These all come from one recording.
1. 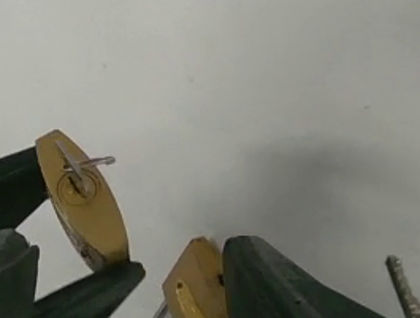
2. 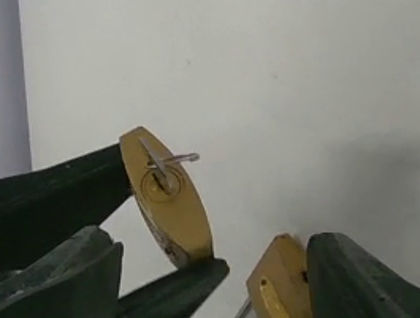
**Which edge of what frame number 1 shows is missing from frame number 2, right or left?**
Right

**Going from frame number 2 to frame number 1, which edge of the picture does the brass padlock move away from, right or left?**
Right

